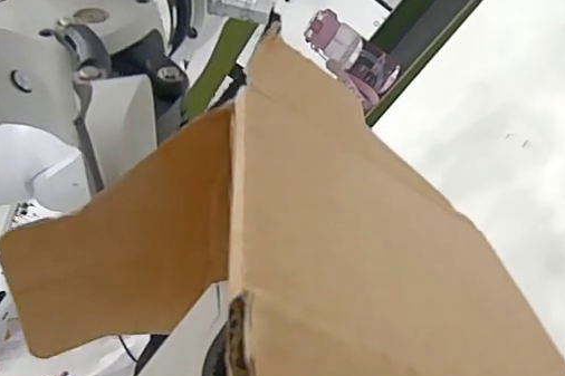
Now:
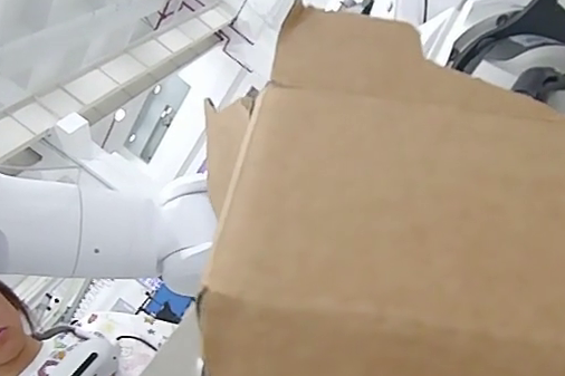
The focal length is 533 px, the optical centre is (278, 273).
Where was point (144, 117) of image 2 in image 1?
hidden
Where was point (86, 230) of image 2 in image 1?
out of view
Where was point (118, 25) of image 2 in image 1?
out of view
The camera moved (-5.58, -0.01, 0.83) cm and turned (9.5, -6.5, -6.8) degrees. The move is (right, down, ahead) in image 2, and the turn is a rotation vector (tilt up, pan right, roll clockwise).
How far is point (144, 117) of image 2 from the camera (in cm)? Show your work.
Same point in image 1: hidden, so can't triangulate
Depth by eye: about 544.4 cm
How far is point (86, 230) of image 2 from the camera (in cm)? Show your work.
Same point in image 1: out of view, so can't triangulate
Depth by eye: about 46.5 cm
